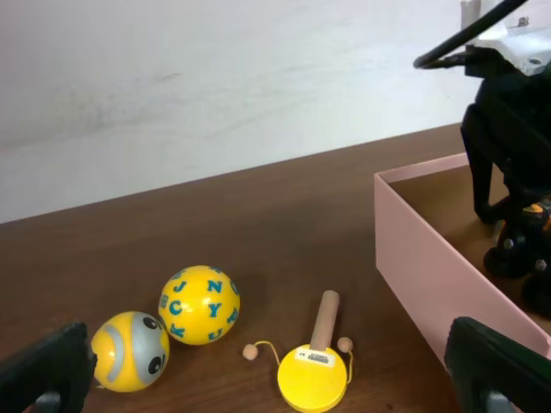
At what distance from the camera does the wooden handle at (330, 303) appear?
Somewhere near 0.313 meters.

Looking at the ball at (199, 298), how wide is it?
I'd put it at 0.061 meters.

